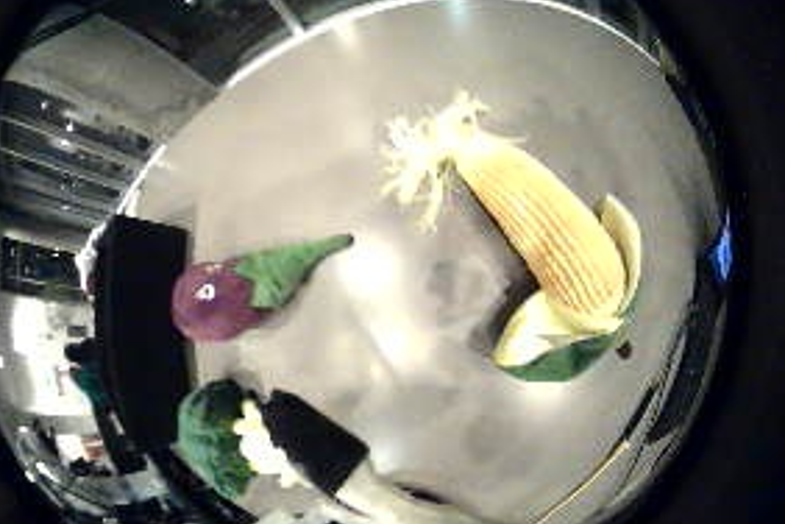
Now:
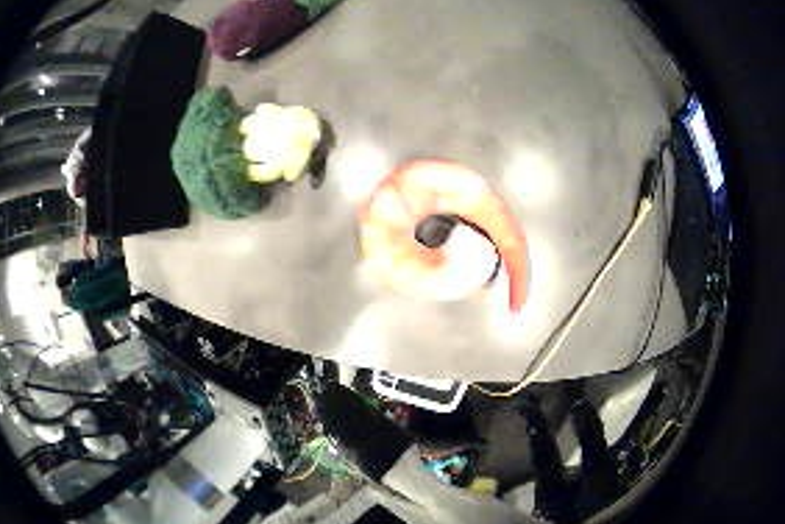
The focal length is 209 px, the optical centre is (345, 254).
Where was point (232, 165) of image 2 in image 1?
[236, 472]
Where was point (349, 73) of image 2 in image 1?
[329, 396]
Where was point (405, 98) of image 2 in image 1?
[385, 437]
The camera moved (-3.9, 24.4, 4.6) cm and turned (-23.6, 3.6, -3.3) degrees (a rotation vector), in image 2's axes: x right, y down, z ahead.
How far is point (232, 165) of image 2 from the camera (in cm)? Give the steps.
Match in image 1: (236, 472)
Lens distortion: too large to triangulate
Depth ≈ 17.6 cm
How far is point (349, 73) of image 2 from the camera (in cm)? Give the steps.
Match in image 1: (329, 396)
Lens distortion: too large to triangulate
Depth ≈ 17.7 cm
